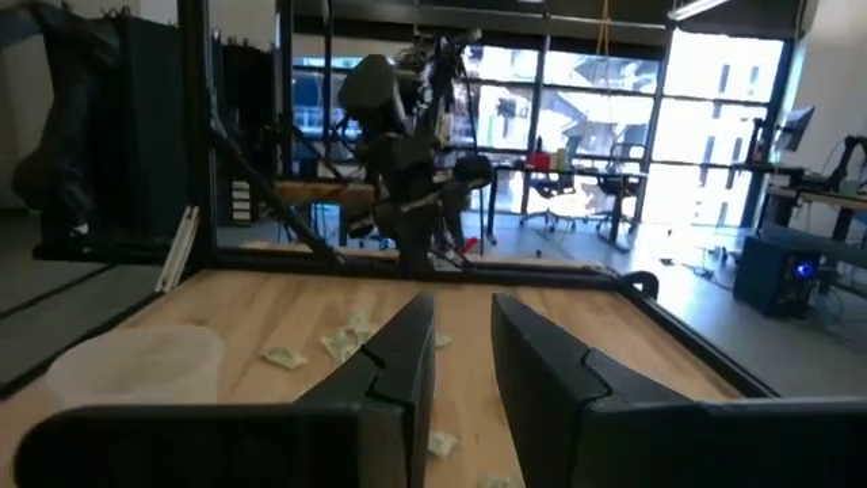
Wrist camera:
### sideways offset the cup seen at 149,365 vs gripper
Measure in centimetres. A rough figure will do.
24 cm left

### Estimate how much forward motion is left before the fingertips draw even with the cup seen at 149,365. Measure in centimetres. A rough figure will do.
20 cm

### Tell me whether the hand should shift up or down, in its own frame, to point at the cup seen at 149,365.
down

